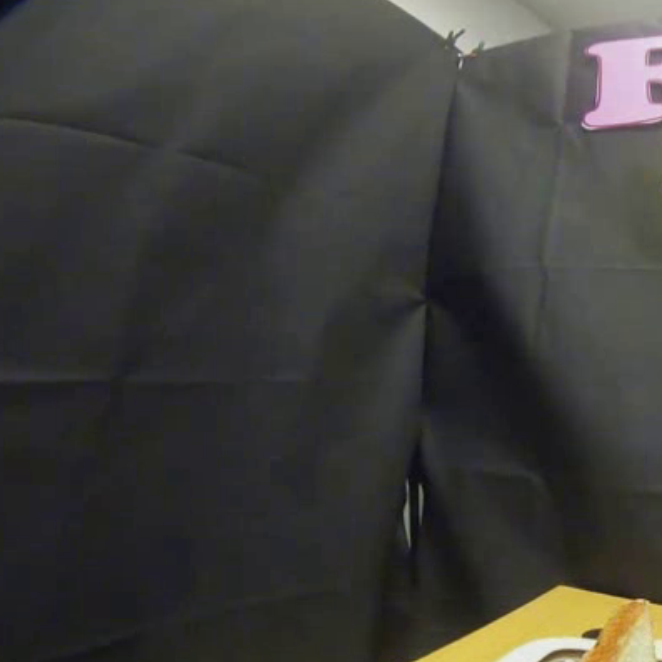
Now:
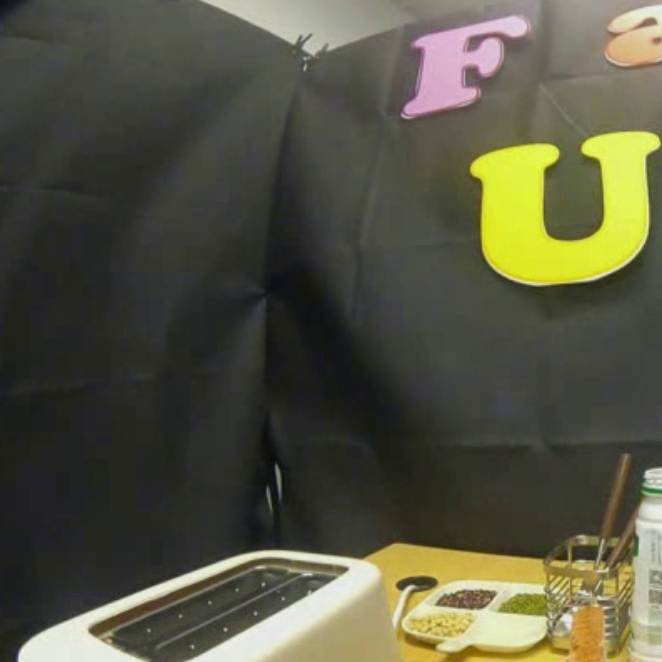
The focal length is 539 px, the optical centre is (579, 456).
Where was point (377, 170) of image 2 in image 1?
[559, 182]
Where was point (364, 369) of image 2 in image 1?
[545, 397]
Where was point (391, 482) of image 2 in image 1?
[563, 523]
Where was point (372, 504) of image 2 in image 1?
[538, 542]
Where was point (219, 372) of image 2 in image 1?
[372, 383]
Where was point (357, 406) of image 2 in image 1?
[533, 436]
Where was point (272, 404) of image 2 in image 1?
[427, 424]
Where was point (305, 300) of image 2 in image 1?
[478, 315]
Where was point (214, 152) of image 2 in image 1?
[373, 140]
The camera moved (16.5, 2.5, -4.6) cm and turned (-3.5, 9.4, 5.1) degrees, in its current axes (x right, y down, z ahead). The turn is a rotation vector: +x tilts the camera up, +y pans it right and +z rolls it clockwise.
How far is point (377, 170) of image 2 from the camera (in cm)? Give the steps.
Same point in image 1: (559, 182)
Lens distortion: too large to triangulate
Depth: about 81.3 cm
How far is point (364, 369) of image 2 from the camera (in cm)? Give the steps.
Same point in image 1: (545, 397)
Lens distortion: too large to triangulate
Depth: about 84.1 cm
